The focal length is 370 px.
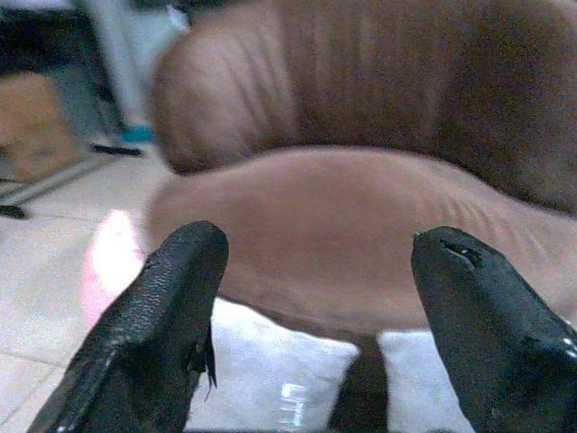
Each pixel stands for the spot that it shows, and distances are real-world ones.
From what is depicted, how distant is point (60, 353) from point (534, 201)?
3.414 ft

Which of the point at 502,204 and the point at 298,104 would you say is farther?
the point at 298,104

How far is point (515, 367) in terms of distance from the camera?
6.0 centimetres

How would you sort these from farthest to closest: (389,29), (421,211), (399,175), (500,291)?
1. (389,29)
2. (399,175)
3. (421,211)
4. (500,291)

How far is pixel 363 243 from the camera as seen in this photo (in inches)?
20.00

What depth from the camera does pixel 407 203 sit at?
22.72 inches

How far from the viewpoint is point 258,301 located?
49.6 cm

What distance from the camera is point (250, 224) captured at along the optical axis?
563mm

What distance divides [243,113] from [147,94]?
202mm

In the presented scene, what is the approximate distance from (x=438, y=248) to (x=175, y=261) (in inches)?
2.33

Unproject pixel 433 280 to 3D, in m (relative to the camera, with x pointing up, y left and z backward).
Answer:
(-0.015, -0.035, -0.090)

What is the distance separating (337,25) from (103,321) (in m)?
0.90

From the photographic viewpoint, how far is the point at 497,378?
0.06 meters

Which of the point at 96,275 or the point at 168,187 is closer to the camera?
the point at 96,275

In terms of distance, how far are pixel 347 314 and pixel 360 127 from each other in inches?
20.61

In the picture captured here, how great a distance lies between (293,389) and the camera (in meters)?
0.40

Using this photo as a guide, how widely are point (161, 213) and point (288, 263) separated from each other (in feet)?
0.93

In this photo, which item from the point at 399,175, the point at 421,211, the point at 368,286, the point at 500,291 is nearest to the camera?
the point at 500,291

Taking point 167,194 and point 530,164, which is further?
point 167,194

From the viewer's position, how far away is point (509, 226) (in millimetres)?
543

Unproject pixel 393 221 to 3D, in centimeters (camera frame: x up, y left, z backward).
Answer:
(-0.8, -15.3, -53.9)

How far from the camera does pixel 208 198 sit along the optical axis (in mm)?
650

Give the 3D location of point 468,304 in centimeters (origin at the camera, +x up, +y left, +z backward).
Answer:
(-1.7, -3.5, -7.2)
